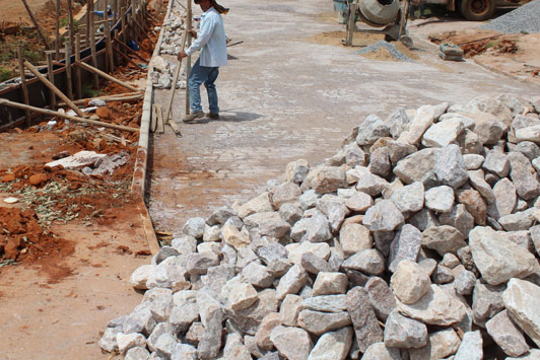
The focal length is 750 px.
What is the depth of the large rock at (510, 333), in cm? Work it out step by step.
Endpoints: (493, 316), (521, 356)
Physical size ~ 24.7 cm
Size in pixels = sqrt((521 - 493)**2 + (356 - 316)**2) = 49 px
Depth = focal length * physical size / size in pixels = 750 * 24.7 / 49 = 378.1 cm
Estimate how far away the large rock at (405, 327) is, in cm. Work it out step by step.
Endpoints: (383, 329), (427, 329)
Physical size ~ 22.9 cm
Size in pixels = 427 - 383 = 44 px
Depth = focal length * physical size / size in pixels = 750 * 22.9 / 44 = 390.3 cm
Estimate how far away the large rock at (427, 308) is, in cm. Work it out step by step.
Endpoints: (396, 307), (467, 307)
Physical size ~ 37.6 cm
Size in pixels = 467 - 396 = 71 px
Depth = focal length * physical size / size in pixels = 750 * 37.6 / 71 = 397.2 cm
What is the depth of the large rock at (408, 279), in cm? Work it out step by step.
Endpoints: (409, 259), (409, 305)
Physical size ~ 24.5 cm
Size in pixels = 305 - 259 = 46 px
Depth = focal length * physical size / size in pixels = 750 * 24.5 / 46 = 399.5 cm
